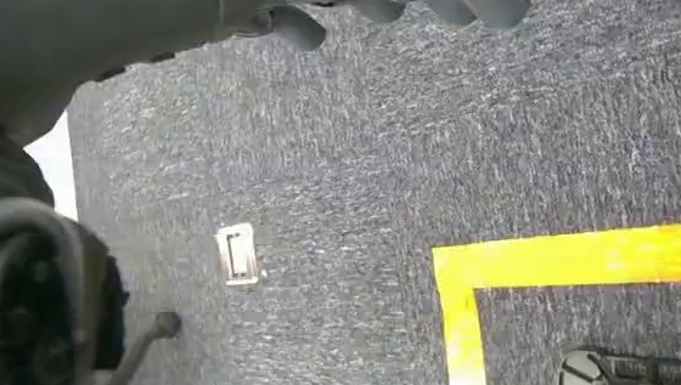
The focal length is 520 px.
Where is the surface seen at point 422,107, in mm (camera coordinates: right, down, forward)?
(119, -123, 744)

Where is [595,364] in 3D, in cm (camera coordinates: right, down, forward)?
(29.2, 19.8, 56.4)

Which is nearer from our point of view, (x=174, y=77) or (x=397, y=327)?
(x=397, y=327)

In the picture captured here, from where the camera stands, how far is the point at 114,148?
144.3cm

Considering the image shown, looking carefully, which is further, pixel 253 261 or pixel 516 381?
pixel 253 261

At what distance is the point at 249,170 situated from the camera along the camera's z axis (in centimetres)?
104.7

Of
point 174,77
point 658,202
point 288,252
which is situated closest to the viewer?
point 658,202

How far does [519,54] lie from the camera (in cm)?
63.5

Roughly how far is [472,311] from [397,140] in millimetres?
273

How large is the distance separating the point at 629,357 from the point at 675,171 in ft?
0.70

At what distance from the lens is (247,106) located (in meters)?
1.04

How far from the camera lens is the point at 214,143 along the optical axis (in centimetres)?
113.1

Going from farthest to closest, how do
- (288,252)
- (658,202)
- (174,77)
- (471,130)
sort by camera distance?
(174,77) → (288,252) → (471,130) → (658,202)

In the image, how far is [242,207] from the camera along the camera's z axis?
1.07 metres

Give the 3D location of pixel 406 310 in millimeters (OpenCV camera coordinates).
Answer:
(101, 178, 778)

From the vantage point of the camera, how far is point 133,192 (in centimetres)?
138.2

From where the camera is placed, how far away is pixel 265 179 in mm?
1010

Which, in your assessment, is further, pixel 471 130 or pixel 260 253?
pixel 260 253

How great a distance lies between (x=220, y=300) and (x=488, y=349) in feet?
2.06

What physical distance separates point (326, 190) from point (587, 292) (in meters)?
0.46

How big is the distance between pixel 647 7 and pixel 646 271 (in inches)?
11.36

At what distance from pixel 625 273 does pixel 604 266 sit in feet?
0.08

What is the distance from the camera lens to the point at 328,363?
2.955ft
